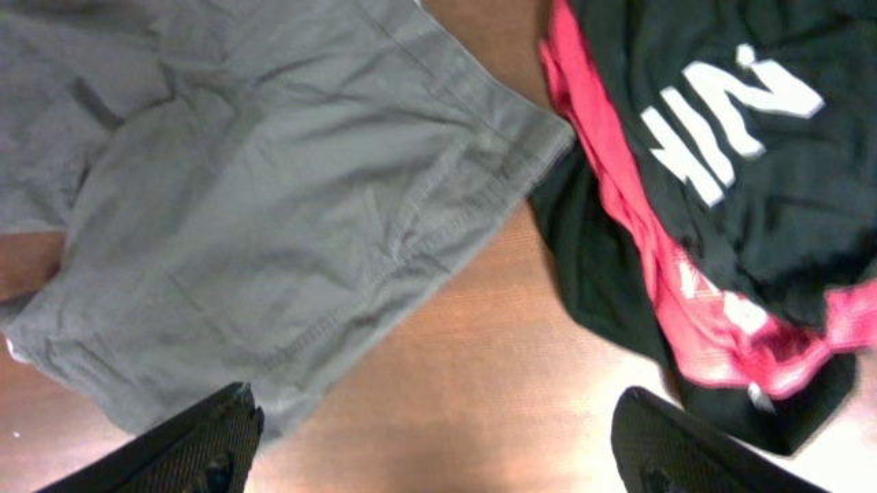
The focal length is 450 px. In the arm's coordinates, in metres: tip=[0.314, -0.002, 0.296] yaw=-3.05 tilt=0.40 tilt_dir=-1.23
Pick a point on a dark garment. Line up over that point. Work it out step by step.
Dark garment: at (750, 73)
Spot straight below the gripper: (472, 270)
Gap right in the image ≈ 0.209 m
Gap up in the image ≈ 0.157 m
Image right, in the arm's axes = (cos(yaw), sin(yaw)) = (cos(-3.05), sin(-3.05)) = (-0.996, -0.091)
Image up, in the arm's axes = (-sin(yaw), cos(yaw)) = (0.091, -0.996)
Move = gap right * image right + gap up * image up = 0.209 * (-0.996, -0.091) + 0.157 * (0.091, -0.996) = (-0.194, -0.175) m
Goal = tip + move = (0.314, -0.002) + (-0.194, -0.175) = (0.120, -0.177) m
Length of the move = sqrt((-0.194)^2 + (-0.175)^2) = 0.261 m
Lined up already (within 0.02 m)? 0.261 >= 0.02, so no
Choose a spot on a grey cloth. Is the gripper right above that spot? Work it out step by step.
Grey cloth: at (306, 184)
Spot straight below the gripper: (472, 270)
Gap right in the image ≈ -0.154 m
Gap up in the image ≈ 0.077 m
Image right, in the arm's axes = (cos(yaw), sin(yaw)) = (cos(-3.05), sin(-3.05)) = (-0.996, -0.091)
Image up, in the arm's axes = (-sin(yaw), cos(yaw)) = (0.091, -0.996)
Move = gap right * image right + gap up * image up = -0.154 * (-0.996, -0.091) + 0.077 * (0.091, -0.996) = (0.160, -0.063) m
Goal = tip + move = (0.314, -0.002) + (0.160, -0.063) = (0.474, -0.065) m
Length of the move = sqrt(0.160^2 + (-0.063)^2) = 0.172 m
Lined up (within 0.02 m)? 0.172 >= 0.02, so no
